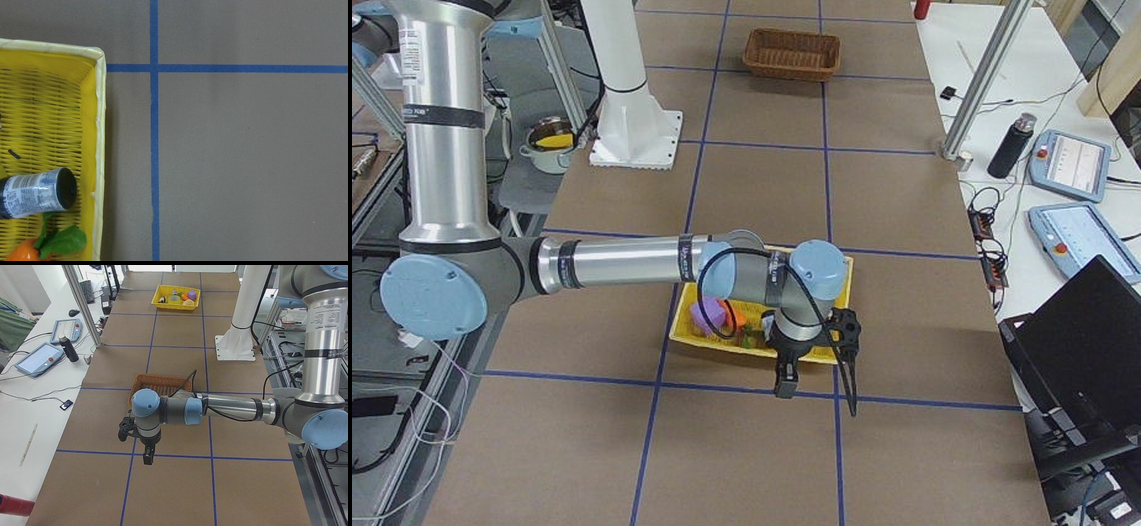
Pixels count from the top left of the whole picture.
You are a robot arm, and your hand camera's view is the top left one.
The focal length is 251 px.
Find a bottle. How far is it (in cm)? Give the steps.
Location: (39, 193)
Opposite edges: (33, 173), (40, 212)
Size in pixels = √((40 − 33)² + (212 − 173)²) = 40 px
True size ≈ 4.3 cm
Distance = focal length × true size / size in pixels = 251 × 4.3 / 40 = 27.0 cm
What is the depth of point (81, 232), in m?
0.298
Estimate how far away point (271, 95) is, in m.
0.332
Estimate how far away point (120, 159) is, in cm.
32.5
